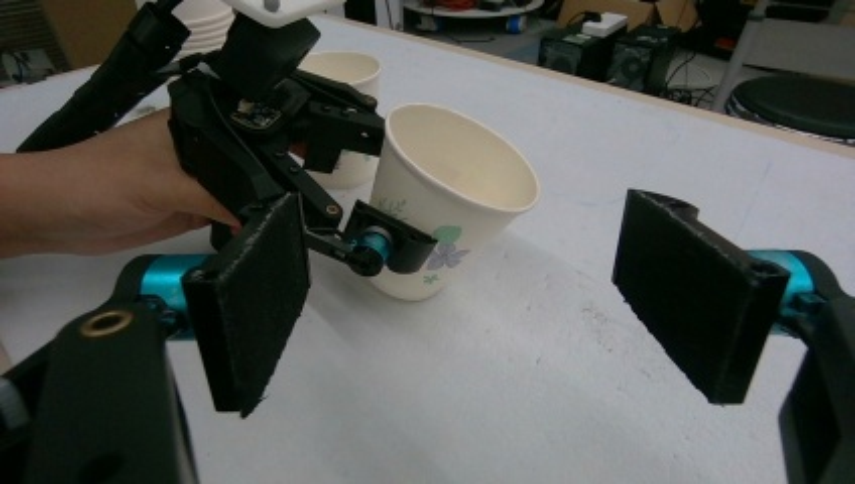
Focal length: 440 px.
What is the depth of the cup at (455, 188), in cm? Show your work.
Real span ≈ 9.2 cm
Edge pixels: (436, 291), (469, 119)
Span in pixels = √((469 − 436)² + (291 − 119)²) = 175 px
Distance from the camera = focal length × real span ÷ span in pixels = 440 × 9.2 ÷ 175 = 23.1 cm
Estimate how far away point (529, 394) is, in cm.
19.8
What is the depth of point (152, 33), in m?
0.212
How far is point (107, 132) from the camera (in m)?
0.197
